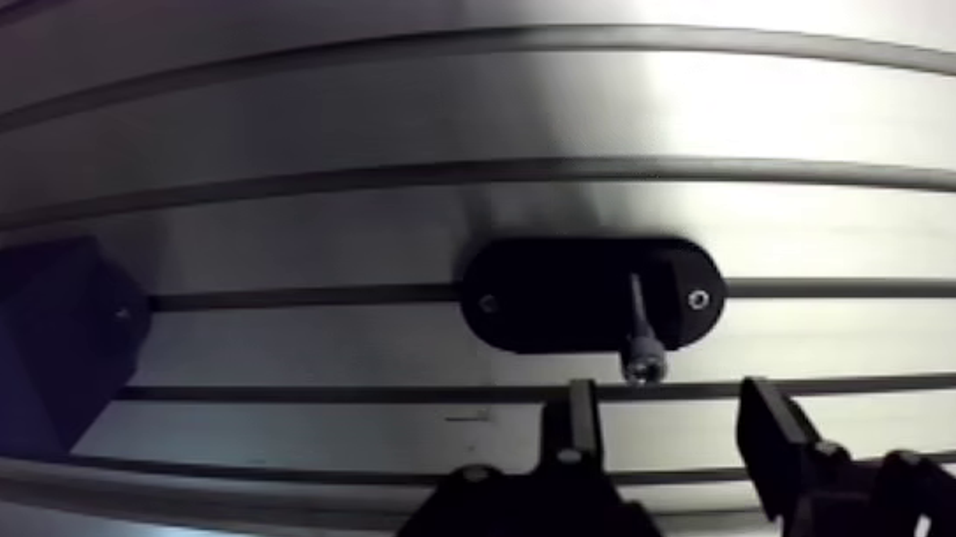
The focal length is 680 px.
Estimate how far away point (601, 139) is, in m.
0.240
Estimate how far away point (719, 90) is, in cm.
23.0
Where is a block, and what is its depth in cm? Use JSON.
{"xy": [48, 344], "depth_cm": 22.5}
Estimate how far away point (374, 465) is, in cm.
31.7
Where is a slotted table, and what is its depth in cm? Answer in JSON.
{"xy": [863, 212], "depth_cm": 25.1}
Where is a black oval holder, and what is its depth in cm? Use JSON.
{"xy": [592, 294], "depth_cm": 25.7}
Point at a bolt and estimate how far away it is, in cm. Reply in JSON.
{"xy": [639, 335], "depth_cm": 23.2}
